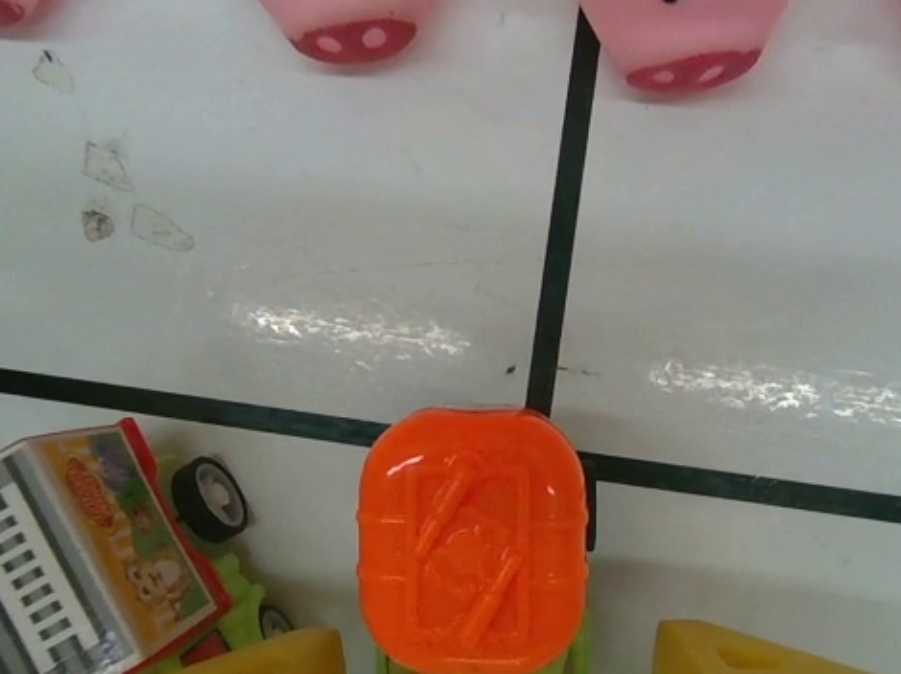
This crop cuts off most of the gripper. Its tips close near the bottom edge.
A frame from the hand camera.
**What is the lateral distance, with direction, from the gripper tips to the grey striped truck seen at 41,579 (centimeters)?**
5.1 centimeters left

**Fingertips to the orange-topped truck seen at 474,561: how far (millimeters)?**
about 22 millimeters

